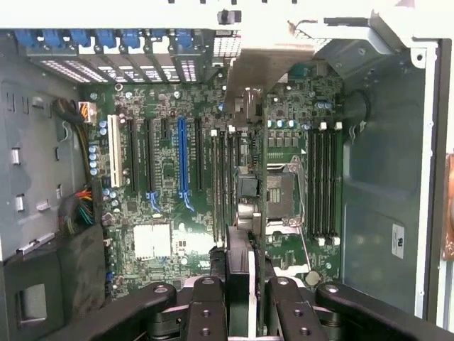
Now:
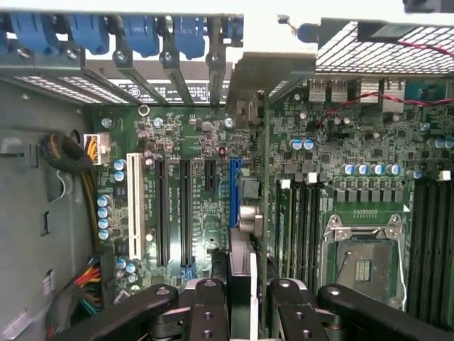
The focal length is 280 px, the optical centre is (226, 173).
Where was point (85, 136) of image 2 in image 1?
[79, 103]
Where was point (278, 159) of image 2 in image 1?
[211, 118]
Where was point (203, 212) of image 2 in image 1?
[161, 156]
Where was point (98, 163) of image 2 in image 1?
[89, 121]
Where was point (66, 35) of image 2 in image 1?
[68, 38]
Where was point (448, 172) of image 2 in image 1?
[325, 123]
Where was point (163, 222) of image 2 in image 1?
[134, 163]
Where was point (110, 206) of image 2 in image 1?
[97, 153]
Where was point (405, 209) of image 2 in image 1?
[302, 152]
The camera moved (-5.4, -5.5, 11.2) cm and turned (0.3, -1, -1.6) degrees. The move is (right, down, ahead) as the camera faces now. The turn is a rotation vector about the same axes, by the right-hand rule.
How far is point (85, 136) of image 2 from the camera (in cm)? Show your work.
In image 1: (79, 103)
Lens distortion: small
Corrected for the turn = (79, 103) rotated by (-0.3, 1, 1.6) degrees = (87, 101)
Disparity in y = 101 - 136 = -35 px
Pixels from centre = 101 - 173 = -72 px
Depth = (focal length · move down - pixels from centre · move ahead) / disparity = (280 · (-5.5) - (-72) · 11.2) / (-35) = (-1540 - (-806.4)) / (-35) = -733.6 / (-35) = 21.0 cm
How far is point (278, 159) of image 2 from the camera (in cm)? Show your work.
In image 1: (211, 118)
Lens distortion: small
Corrected for the turn = (211, 118) rotated by (-0.3, 1, 1.6) degrees = (217, 119)
Disparity in x = 217 - 278 = -61 px
Pixels from centre = 217 - 226 = -9 px
Depth = (focal length · move right - pixels from centre · move ahead) / disparity = (280 · (-5.4) - (-9) · 11.2) / (-61) = (-1512 - (-100.8)) / (-61) = -1411.2 / (-61) = 23.1 cm
